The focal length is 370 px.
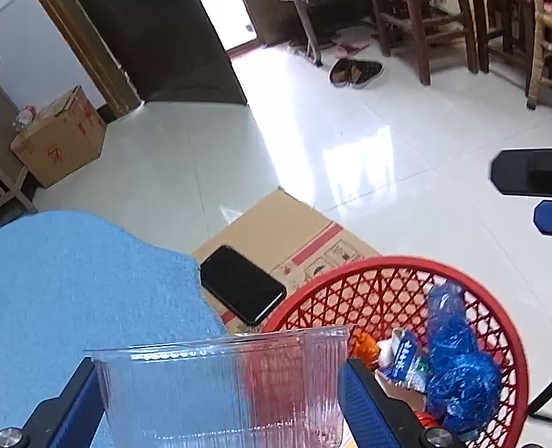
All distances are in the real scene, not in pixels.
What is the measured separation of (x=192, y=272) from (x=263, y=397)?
0.289m

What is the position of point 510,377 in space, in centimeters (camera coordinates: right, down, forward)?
(20.6, 12.0, 24.9)

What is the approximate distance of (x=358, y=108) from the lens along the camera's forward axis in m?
1.554

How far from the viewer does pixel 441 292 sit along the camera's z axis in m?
0.290

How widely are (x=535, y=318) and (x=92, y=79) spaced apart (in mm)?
2596

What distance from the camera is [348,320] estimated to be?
0.384m

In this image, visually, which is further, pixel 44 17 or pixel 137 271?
pixel 44 17

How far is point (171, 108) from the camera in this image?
2143 mm

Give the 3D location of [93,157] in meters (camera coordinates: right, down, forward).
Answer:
(-1.088, -0.431, 2.024)

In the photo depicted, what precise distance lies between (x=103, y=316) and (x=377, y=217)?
941 mm

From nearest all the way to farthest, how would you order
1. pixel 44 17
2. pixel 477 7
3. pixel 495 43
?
pixel 477 7 < pixel 495 43 < pixel 44 17

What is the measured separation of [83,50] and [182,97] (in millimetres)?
754

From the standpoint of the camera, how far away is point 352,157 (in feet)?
4.432

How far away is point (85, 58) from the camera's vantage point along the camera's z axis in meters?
1.997

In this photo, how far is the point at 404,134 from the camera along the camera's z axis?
4.438 ft

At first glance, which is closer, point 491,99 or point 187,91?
point 491,99

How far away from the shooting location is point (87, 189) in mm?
1829

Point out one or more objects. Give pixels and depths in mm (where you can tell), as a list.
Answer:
- clear tub (226,401)
- basket (505,322): 266 mm
- pale tiled floor (371,154): 1331 mm
- cardboard box (298,226): 584 mm
